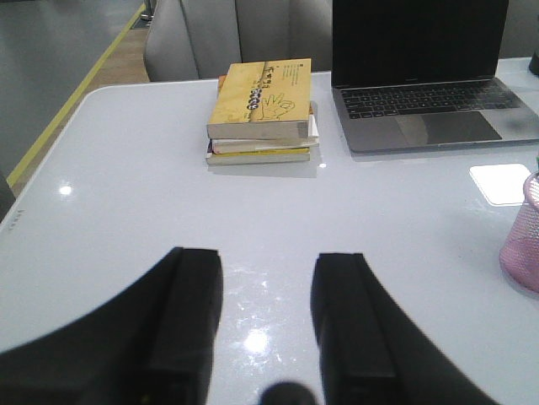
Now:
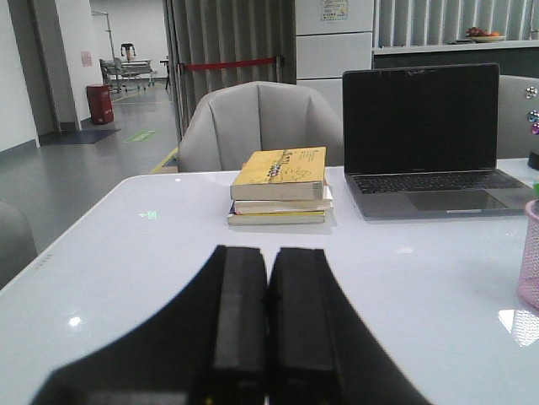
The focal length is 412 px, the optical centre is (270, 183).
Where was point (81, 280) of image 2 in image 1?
[58, 247]
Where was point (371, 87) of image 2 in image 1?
out of view
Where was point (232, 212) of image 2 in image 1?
[210, 150]
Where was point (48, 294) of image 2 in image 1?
[26, 266]
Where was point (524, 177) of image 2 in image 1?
[523, 89]
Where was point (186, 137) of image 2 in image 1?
[151, 31]
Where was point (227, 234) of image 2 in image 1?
[207, 178]
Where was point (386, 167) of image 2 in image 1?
[377, 78]
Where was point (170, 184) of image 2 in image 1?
[139, 101]
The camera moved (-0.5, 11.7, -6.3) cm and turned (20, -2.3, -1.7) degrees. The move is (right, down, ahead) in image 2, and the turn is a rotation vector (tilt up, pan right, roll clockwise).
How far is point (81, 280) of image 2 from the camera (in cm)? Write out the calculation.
In image 1: (58, 247)
Lens distortion: small
Corrected for the turn = (58, 247) rotated by (-20, 2.3, 1.7) degrees = (50, 399)
Parallax in y = 399 - 280 = 119 px
Pixels from centre = 399 - 183 = 216 px
Depth = (focal length * move down - pixels from centre * move ahead) / parallax = (412 * 11.7 - 216 * (-6.3)) / 119 = (4820.4 - (-1360.8)) / 119 = 6181.2 / 119 = 51.9 cm
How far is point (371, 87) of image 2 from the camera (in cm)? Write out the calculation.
In image 1: out of view, so can't triangulate
Depth ~ 81.0 cm
